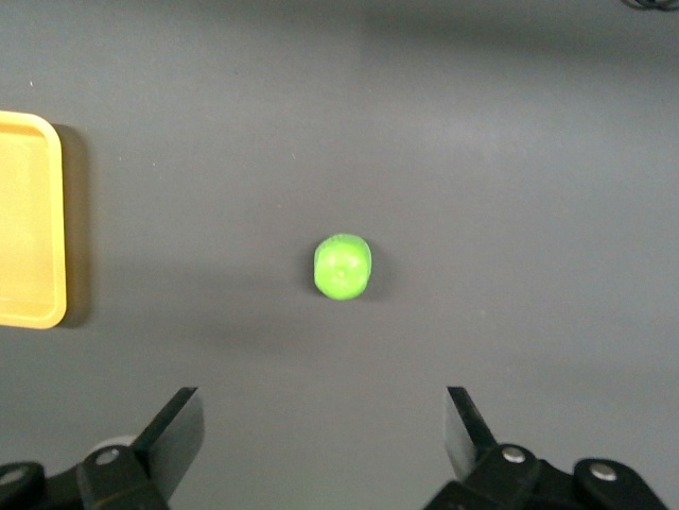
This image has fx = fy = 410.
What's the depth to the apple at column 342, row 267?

44.5 centimeters

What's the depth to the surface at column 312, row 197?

50.5 centimeters

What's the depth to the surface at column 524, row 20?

46.0 centimeters

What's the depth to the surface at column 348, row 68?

47.6 centimeters

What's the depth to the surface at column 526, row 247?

50.8 centimeters

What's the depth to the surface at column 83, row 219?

51.9 centimeters

